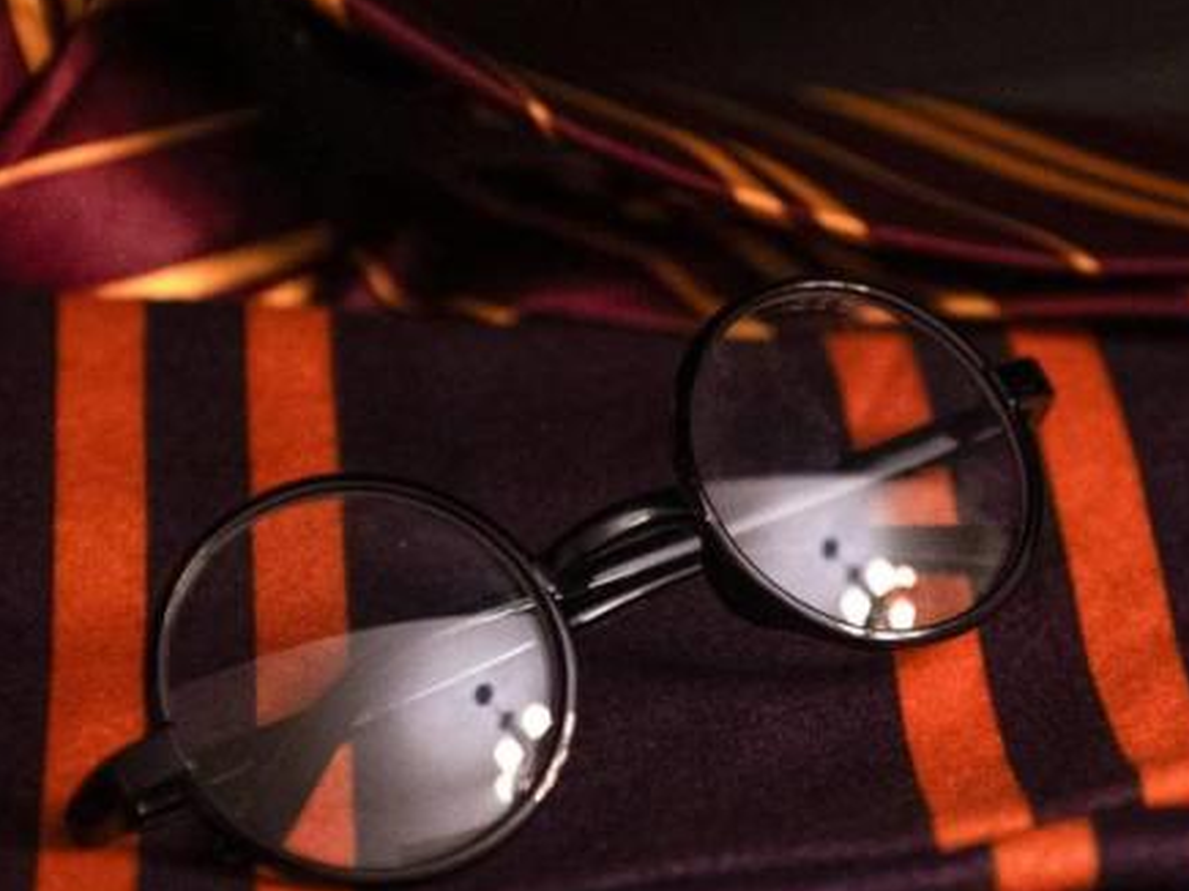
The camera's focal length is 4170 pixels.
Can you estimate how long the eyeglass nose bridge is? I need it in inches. 0.8 in
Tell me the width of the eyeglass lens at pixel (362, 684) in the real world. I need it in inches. 1.9 in
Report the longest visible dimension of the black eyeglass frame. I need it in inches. 5.0 in
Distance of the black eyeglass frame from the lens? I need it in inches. 19.6 in
